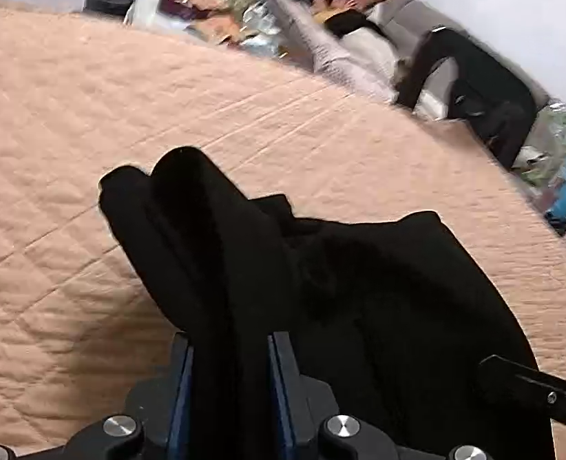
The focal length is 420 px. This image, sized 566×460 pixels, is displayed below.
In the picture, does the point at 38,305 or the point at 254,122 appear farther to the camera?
the point at 254,122

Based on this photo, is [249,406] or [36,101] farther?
[36,101]

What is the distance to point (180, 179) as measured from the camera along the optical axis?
0.474ft

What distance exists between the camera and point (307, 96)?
1.634 ft

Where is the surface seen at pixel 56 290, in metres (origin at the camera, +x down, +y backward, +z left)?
(0.029, -0.177, 0.106)

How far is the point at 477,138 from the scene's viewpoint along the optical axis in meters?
0.791

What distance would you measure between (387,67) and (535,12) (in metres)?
1.132

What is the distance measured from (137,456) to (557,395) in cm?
16.5

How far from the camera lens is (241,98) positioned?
0.412 metres

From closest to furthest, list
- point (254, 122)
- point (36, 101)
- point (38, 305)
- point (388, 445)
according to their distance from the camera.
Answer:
point (388, 445)
point (38, 305)
point (36, 101)
point (254, 122)

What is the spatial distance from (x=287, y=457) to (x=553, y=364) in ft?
1.327

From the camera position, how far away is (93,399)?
0.496 feet

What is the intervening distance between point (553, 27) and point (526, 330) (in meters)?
2.538

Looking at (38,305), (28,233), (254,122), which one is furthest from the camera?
(254,122)

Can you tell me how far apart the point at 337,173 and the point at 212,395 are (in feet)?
0.988

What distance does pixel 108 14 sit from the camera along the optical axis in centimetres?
178.8

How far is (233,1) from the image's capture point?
1.562 metres

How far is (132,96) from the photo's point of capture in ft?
1.068

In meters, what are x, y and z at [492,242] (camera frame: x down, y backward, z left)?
(0.014, -0.469, -0.256)

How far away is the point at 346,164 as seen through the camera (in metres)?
0.411

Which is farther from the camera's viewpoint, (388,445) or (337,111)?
(337,111)

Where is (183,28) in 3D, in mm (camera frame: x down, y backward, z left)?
(-732, -1373, 342)

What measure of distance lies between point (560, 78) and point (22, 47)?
2602 millimetres
